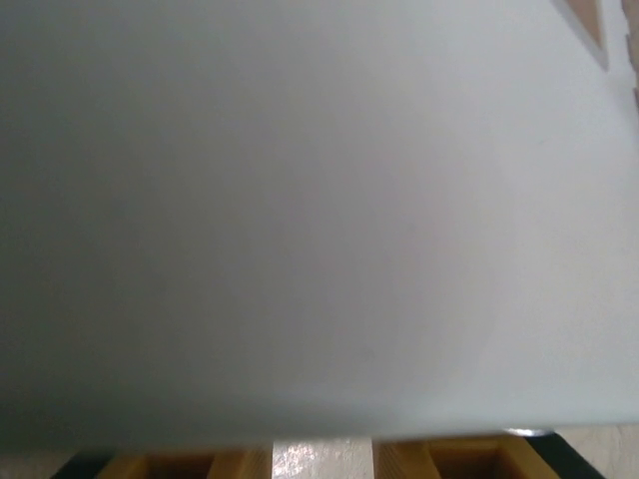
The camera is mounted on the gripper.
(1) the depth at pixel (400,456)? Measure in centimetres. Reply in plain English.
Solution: 5.5 centimeters, roughly.
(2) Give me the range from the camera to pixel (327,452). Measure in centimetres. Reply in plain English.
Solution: Roughly 11.5 centimeters from the viewpoint.
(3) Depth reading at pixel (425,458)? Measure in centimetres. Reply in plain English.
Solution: That's 5.5 centimeters.
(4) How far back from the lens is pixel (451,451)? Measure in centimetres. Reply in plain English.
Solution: It's about 5.8 centimeters away.
